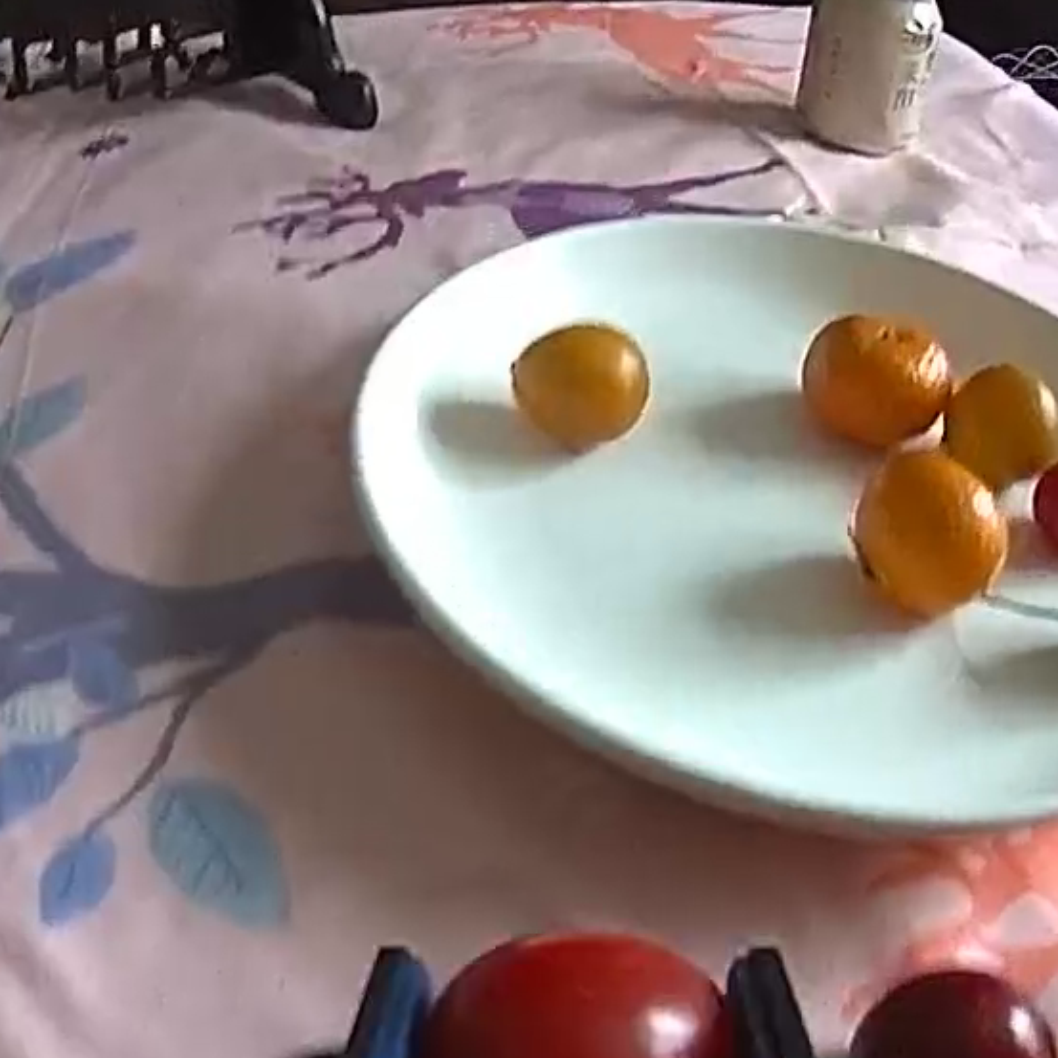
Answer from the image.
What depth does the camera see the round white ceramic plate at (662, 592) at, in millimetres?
302 mm
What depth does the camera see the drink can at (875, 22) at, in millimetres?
487 mm
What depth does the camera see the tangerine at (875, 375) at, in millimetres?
327 mm
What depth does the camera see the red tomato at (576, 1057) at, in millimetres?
107 mm
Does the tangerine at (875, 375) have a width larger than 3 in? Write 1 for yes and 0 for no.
0
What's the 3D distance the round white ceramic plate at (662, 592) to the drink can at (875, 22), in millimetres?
365 mm
